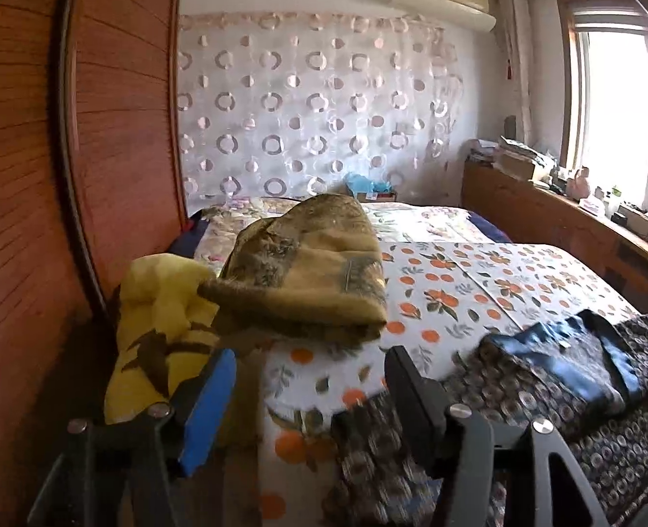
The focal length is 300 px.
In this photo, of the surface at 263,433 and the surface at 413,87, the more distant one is the surface at 413,87.
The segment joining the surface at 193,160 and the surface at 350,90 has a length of 119.0cm.
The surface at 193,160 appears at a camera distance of 189.9cm.
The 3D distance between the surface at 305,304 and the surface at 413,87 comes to 216.6cm.
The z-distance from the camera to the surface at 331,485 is 15.2cm.
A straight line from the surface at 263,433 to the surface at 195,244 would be 92.5cm long.
